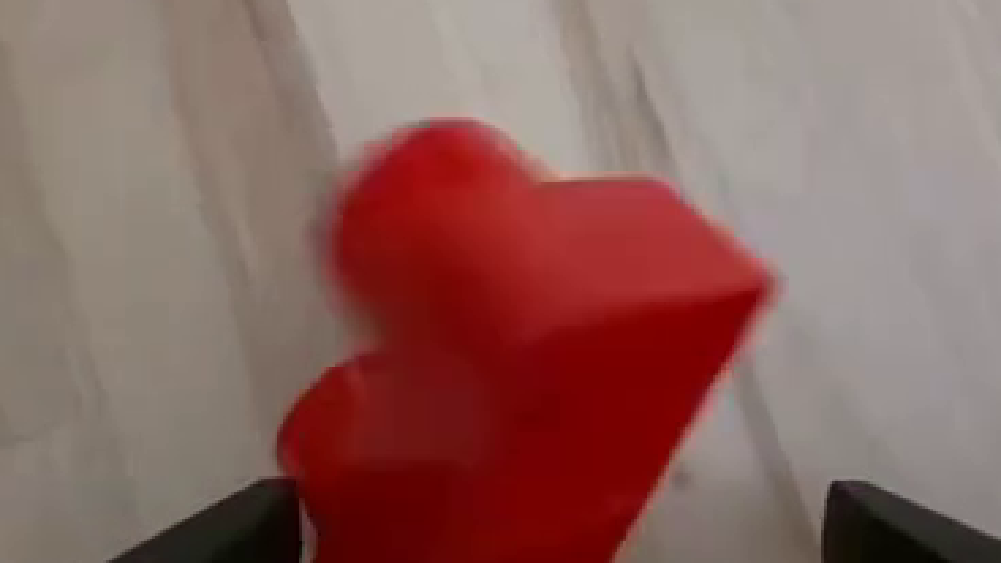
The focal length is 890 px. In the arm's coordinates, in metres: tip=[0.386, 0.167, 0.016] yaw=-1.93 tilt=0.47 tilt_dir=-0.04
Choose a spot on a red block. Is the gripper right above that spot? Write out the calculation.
Red block: at (561, 300)
Spot straight below the gripper: (565, 513)
Offset right in the image: about 0.002 m
Offset up in the image: about 0.021 m
Image right, in the arm's axes = (cos(yaw), sin(yaw)) = (cos(-1.93), sin(-1.93)) = (-0.352, -0.936)
Image up, in the arm's axes = (-sin(yaw), cos(yaw)) = (0.936, -0.352)
Move = offset right * image right + offset up * image up = 0.002 * (-0.352, -0.936) + 0.021 * (0.936, -0.352) = (0.019, -0.009) m
Goal = tip + move = (0.386, 0.167) + (0.019, -0.009) = (0.405, 0.158) m
Distance to move = sqrt(0.019^2 + (-0.009)^2) = 0.021 m
Lined up (within 0.02 m)? 0.021 >= 0.02, so no
